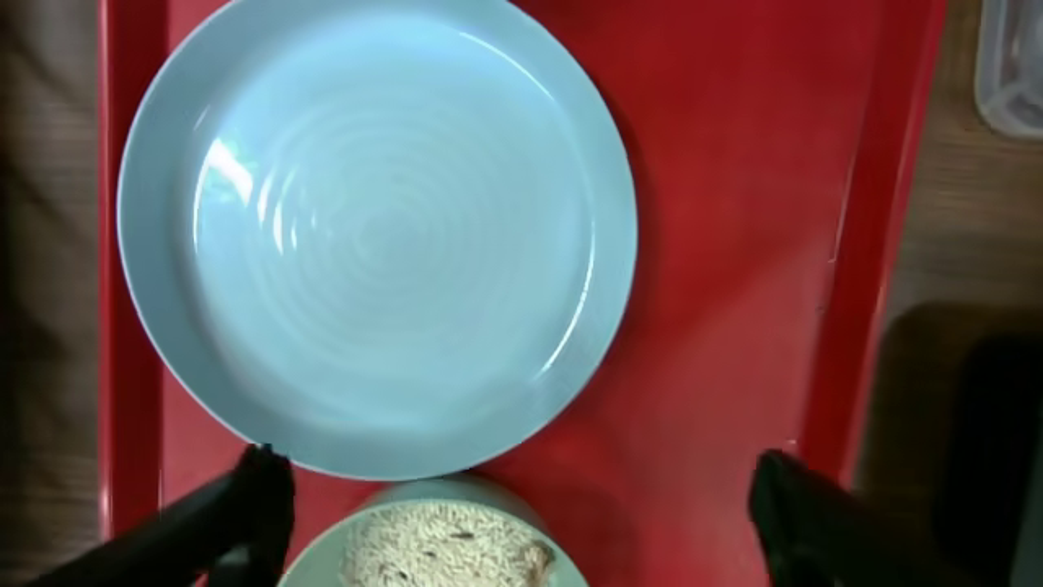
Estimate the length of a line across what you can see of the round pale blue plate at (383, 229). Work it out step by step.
Physical size ~ 19.2 cm
Edge pixels: (119, 240), (638, 240)
Size in the image = 638 - 119 = 519 px
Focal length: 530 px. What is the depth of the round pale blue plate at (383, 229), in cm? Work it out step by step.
Distance from the camera = focal length * physical size / size in the image = 530 * 19.2 / 519 = 19.6 cm
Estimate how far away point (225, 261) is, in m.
0.205
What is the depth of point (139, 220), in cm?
19.3
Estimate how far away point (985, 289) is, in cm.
22.7
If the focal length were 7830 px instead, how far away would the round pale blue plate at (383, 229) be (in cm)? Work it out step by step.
Distance from the camera = focal length * physical size / size in the image = 7830 * 19.2 / 519 = 289.7 cm
